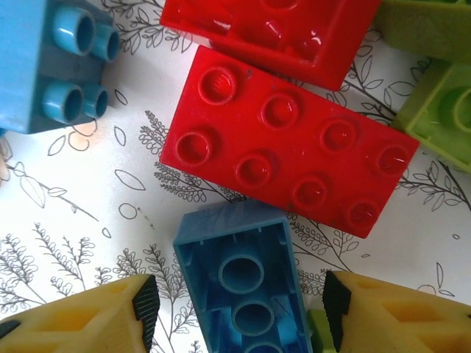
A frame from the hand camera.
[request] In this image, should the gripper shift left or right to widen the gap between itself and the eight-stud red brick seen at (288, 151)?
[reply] left
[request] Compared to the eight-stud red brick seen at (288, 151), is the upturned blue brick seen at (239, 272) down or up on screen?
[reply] down
